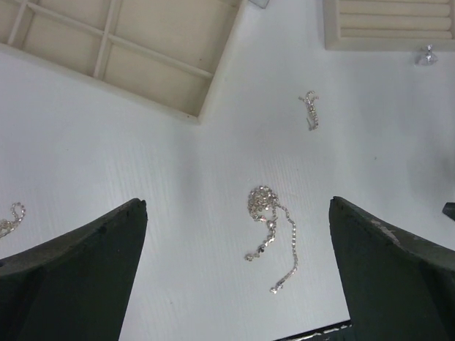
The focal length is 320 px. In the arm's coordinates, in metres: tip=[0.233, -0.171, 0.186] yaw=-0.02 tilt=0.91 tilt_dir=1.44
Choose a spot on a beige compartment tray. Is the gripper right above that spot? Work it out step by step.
Beige compartment tray: pixel (139, 41)
Spot straight below the gripper: (212, 188)
Offset right in the picture ≈ -0.071 m
Offset up in the picture ≈ 0.145 m
Picture right, in the arm's axes = (cos(yaw), sin(yaw)) = (cos(-0.02), sin(-0.02)) = (1.000, -0.020)
Picture up, in the arm's axes = (-sin(yaw), cos(yaw)) = (0.020, 1.000)
Move = offset right · picture right + offset up · picture up = -0.071 · (1.000, -0.020) + 0.145 · (0.020, 1.000) = (-0.068, 0.146) m
Target = tip + move = (0.233, -0.171) + (-0.068, 0.146) = (0.165, -0.025) m
Distance to move = √((-0.068)² + 0.146²) = 0.161 m
Lined up (within 0.02 m)? 0.161 ≥ 0.02, so no
